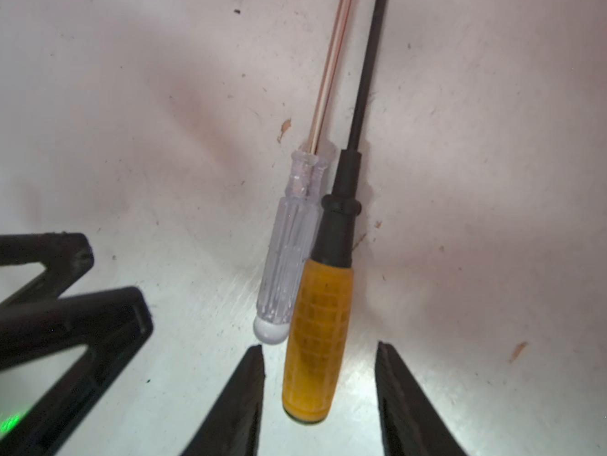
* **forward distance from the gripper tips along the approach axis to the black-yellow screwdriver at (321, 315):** 1.8 centimetres
